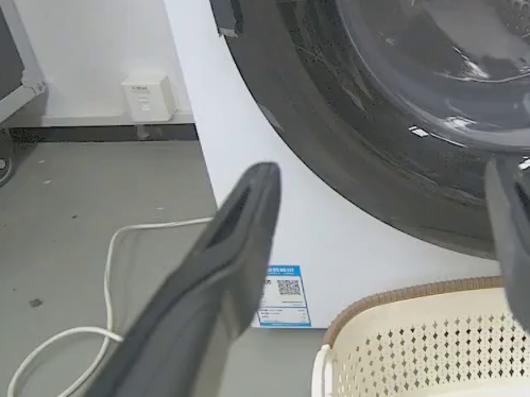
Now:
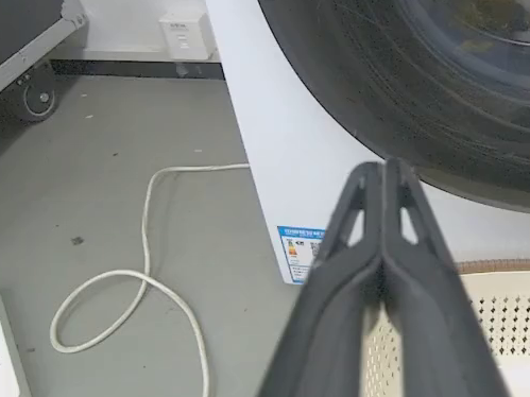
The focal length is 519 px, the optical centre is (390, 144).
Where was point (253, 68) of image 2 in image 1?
[220, 108]
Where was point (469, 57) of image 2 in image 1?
[418, 90]
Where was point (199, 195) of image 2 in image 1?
[162, 251]
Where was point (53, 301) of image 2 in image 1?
[11, 364]
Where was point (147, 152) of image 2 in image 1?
[107, 212]
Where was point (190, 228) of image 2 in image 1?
[153, 283]
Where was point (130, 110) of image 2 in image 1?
[89, 174]
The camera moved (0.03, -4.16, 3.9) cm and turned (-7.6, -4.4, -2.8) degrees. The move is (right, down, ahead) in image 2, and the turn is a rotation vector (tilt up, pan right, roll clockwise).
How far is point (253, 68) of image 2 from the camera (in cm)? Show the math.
In image 1: (220, 108)
Lens distortion: small
Corrected for the turn = (220, 108) rotated by (7.6, 4.4, 2.8) degrees = (264, 32)
Shift in y = 32 - 68 = -36 px
Pixels from centre = 32 - 144 = -112 px
Depth = (focal length * move down - pixels from centre * move ahead) / shift = (519 * (-4.16) - (-112) * 3.9) / (-36) = (-2159.04 - (-436.8)) / (-36) = -1722.24 / (-36) = 47.8 cm
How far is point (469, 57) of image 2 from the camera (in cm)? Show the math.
In image 1: (418, 90)
Lens distortion: small
Corrected for the turn = (418, 90) rotated by (7.6, 4.4, 2.8) degrees = (464, 21)
Shift in y = 21 - 57 = -36 px
Pixels from centre = 21 - 144 = -123 px
Depth = (focal length * move down - pixels from centre * move ahead) / shift = (519 * (-4.16) - (-123) * 3.9) / (-36) = (-2159.04 - (-479.7)) / (-36) = -1679.34 / (-36) = 46.6 cm
